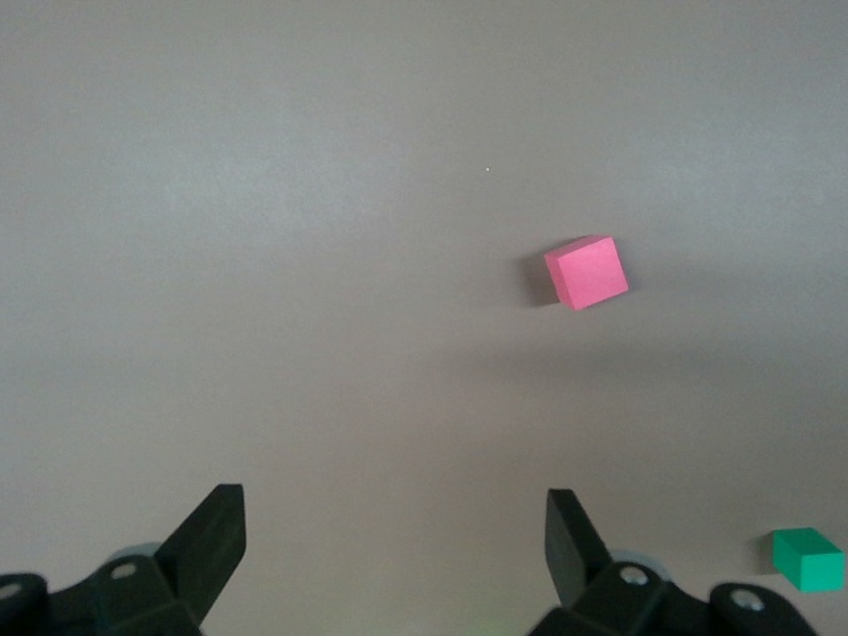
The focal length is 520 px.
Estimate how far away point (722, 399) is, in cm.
60.9
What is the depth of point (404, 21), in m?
0.534
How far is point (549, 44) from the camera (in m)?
0.537
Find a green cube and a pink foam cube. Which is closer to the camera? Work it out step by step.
Green cube: at (808, 559), depth ≈ 59.4 cm
Pink foam cube: at (587, 272), depth ≈ 52.4 cm
Comparison: 52.4 < 59.4
Closer to the camera: pink foam cube
